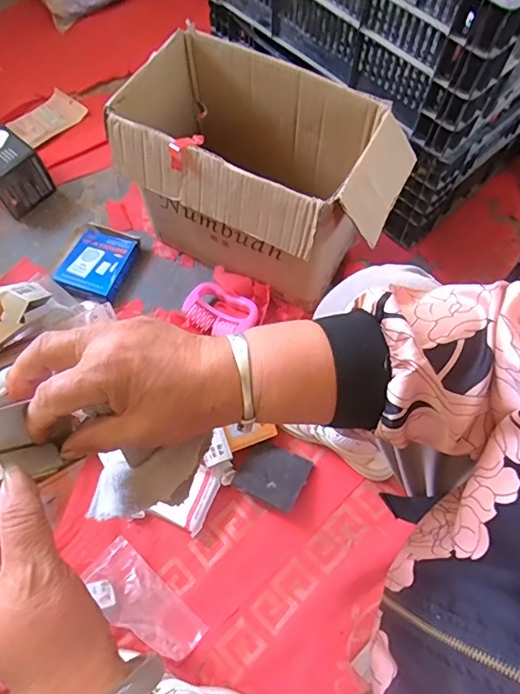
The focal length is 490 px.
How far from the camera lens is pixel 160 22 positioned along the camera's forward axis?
4.441 feet

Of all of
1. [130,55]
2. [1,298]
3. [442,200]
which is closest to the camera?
[1,298]

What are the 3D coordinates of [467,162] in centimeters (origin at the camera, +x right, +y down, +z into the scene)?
(37.8, -33.6, 89.3)

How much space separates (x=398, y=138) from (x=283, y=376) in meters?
0.55

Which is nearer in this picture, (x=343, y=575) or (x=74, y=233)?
(x=343, y=575)

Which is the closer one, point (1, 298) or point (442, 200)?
point (1, 298)

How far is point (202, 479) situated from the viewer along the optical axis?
765 millimetres

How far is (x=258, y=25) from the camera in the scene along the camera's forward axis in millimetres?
919

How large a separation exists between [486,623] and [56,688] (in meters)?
0.21

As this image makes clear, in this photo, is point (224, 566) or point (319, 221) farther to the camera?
point (224, 566)

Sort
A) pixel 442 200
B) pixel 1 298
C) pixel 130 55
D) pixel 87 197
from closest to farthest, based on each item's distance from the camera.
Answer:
pixel 1 298 < pixel 442 200 < pixel 87 197 < pixel 130 55

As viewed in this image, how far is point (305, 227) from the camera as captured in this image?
26.44 inches

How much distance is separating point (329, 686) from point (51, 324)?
71.3 centimetres

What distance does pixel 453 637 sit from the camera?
0.800 feet

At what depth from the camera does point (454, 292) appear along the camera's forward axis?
0.33 meters

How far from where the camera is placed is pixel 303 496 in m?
0.78

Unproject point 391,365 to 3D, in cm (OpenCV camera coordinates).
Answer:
(7.9, 1.1, 29.6)

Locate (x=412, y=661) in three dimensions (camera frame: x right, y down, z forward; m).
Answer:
(0.082, 0.169, 0.264)

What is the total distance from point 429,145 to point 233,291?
408 millimetres

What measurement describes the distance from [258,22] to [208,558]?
94.3 cm

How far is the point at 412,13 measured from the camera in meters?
0.67

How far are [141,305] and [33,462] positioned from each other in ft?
2.25

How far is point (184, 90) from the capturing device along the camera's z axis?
845 mm
